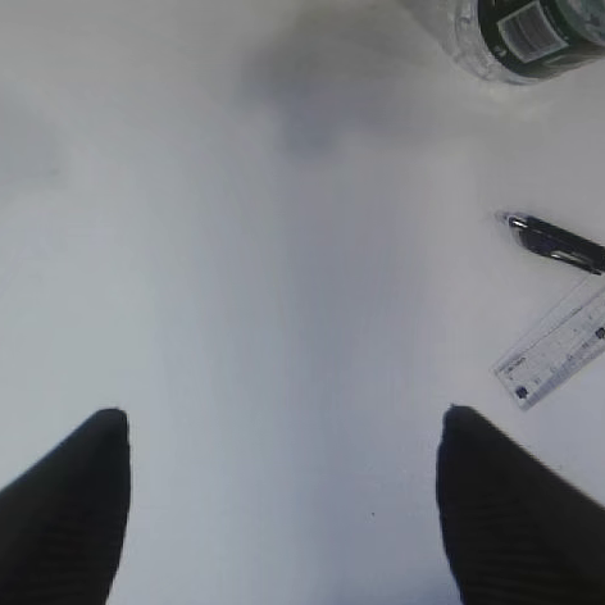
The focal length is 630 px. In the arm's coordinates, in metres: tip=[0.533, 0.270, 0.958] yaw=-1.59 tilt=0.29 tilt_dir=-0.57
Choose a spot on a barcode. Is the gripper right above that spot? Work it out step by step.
Barcode: pixel (531, 37)
Going straight down, the gripper lands at: (219, 307)
Offset right in the picture ≈ 0.118 m
Offset up in the picture ≈ 0.113 m
Picture right, in the arm's axes = (cos(yaw), sin(yaw)) = (cos(-1.59), sin(-1.59)) = (-0.019, -1.000)
Picture up, in the arm's axes = (-sin(yaw), cos(yaw)) = (1.000, -0.019)
Move = offset right × picture right + offset up × picture up = 0.118 × (-0.019, -1.000) + 0.113 × (1.000, -0.019) = (0.111, -0.120) m
New position = tip + move = (0.533, 0.270) + (0.111, -0.120) = (0.644, 0.150) m
Distance to move = √(0.111² + (-0.120)²) = 0.163 m
Lined up (within 0.02 m)? 0.163 ≥ 0.02, so no
